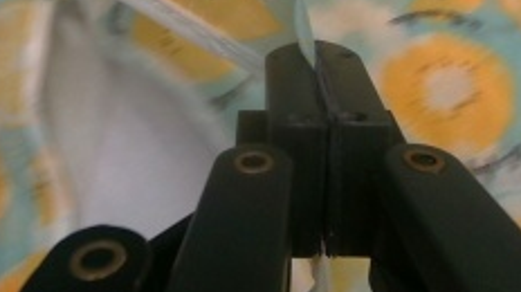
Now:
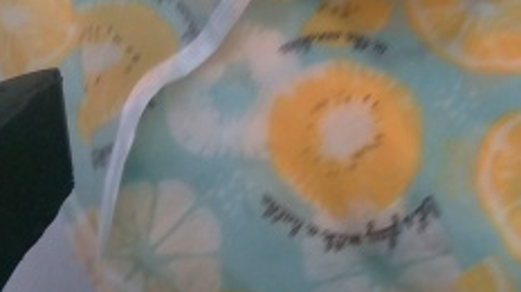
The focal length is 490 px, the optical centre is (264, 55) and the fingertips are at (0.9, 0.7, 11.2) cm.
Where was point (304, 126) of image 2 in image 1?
[412, 83]
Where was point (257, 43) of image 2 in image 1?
[369, 17]
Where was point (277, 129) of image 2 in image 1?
[389, 83]
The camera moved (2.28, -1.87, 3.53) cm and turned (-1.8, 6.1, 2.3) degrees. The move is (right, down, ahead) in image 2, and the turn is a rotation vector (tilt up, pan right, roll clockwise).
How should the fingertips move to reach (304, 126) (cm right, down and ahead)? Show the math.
In image 1: (412, 83)
Lens distortion: small
Corrected for the turn = (412, 83) rotated by (1.8, -6.1, -2.3) degrees = (357, 62)
Parallax in y = 62 - 126 = -64 px
Pixels from centre = 62 - 55 = 7 px
Depth = (focal length · move down - pixels from centre · move ahead) / parallax = (490 · (-1.87) - 7 · 3.53) / (-64) = (-916.3 - 24.71) / (-64) = -941.01 / (-64) = 14.7 cm
Right of the camera = (x - centre x) · depth / focal length = (304 - 264) · 14.7 / 490 = 1.2 cm
Down from the camera = (y - centre y) · depth / focal length = (126 - 55) · 14.7 / 490 = 2.1 cm
From the fingertips = (right, down, depth) - fingertips = (1.2, 2.1, 14.7) - (0.9, 0.7, 11.2) = (0.3, 1.4, 3.5) cm
If I closed now, would that point be between the fingertips? no
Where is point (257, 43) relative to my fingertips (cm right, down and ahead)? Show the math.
In image 1: (369, 17)
Lens distortion: small
Corrected for the turn = (369, 17) rotated by (1.8, -6.1, -2.3) degrees = (314, -1)
Parallax in x = 314 - 257 = 57 px
Pixels from centre = 314 - 264 = 50 px
Depth = (focal length · move right - pixels from centre · move ahead) / parallax = (490 · 2.28 - 50 · 3.53) / 57 = (1117.2 - 176.5) / 57 = 940.7 / 57 = 16.5 cm
Right of the camera = (x - centre x) · depth / focal length = (257 - 264) · 16.5 / 490 = -0.2 cm
Down from the camera = (y - centre y) · depth / focal length = (43 - 55) · 16.5 / 490 = -0.4 cm
From the fingertips = (right, down, depth) - fingertips = (-0.2, -0.4, 16.5) - (0.9, 0.7, 11.2) = (-1.1, -1.1, 5.3) cm
If I closed now, would that point be between the fingertips? no
